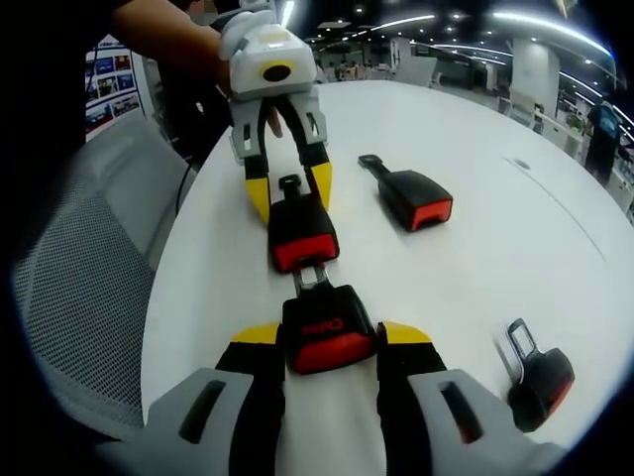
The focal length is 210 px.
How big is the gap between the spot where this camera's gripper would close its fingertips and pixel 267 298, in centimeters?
5.1

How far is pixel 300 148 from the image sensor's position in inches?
7.72

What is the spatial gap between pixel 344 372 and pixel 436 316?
0.070 metres

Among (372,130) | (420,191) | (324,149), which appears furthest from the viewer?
(372,130)

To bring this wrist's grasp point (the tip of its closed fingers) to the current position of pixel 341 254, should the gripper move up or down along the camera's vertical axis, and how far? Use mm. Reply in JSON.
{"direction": "up", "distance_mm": 45}

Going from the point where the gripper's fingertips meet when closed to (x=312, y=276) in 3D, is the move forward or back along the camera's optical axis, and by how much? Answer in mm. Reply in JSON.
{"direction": "forward", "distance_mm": 21}

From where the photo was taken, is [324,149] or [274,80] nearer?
[274,80]

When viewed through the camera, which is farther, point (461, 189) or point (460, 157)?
point (460, 157)

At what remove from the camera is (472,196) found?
202 mm

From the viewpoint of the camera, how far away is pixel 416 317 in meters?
0.120

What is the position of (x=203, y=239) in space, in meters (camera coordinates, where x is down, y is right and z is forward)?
(0.006, -0.131, 0.202)

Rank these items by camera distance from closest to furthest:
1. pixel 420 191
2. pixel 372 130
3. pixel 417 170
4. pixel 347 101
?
1. pixel 420 191
2. pixel 417 170
3. pixel 372 130
4. pixel 347 101

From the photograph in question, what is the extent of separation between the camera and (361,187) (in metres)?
0.233

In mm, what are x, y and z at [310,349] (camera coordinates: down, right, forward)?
(57, -7, 93)

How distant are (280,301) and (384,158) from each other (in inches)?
9.66

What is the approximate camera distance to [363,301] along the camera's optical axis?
0.135 metres

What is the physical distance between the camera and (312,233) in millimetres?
146

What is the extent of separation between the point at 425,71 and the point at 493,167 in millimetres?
1413

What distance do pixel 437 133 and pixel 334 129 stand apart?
225mm

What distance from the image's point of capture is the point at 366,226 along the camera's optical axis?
0.187 meters

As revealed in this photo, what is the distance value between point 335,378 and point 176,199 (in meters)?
0.363

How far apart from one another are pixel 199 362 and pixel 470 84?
20.734 ft

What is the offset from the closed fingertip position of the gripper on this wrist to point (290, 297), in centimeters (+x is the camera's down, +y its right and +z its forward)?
(-1.6, -2.8, 1.8)

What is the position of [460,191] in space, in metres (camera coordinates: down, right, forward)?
(-0.051, 0.164, 0.211)

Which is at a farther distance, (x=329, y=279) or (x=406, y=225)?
(x=406, y=225)

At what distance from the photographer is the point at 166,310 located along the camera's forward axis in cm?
14.0

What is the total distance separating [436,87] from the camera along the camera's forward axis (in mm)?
3778
